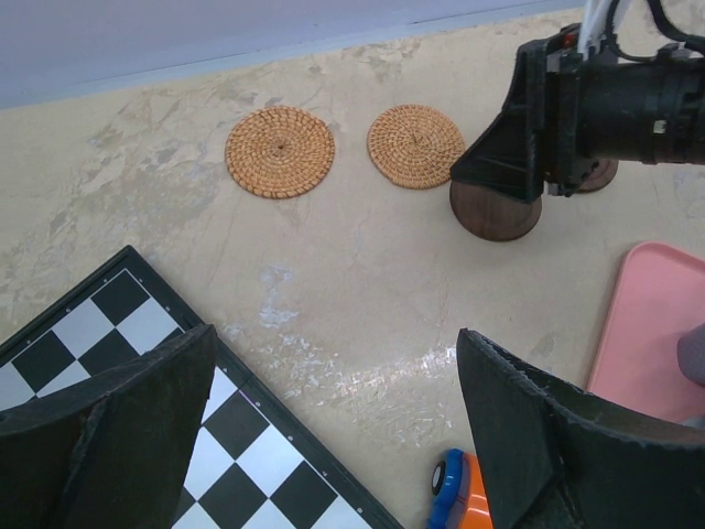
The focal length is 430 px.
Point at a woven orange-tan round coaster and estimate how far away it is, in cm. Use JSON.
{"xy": [280, 151], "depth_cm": 42.3}
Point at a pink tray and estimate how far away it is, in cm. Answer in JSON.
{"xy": [659, 292], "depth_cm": 39.1}
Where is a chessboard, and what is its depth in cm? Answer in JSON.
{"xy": [260, 473], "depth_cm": 30.8}
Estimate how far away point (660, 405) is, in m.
0.356
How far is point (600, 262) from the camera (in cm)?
40.2
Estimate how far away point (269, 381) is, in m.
0.351
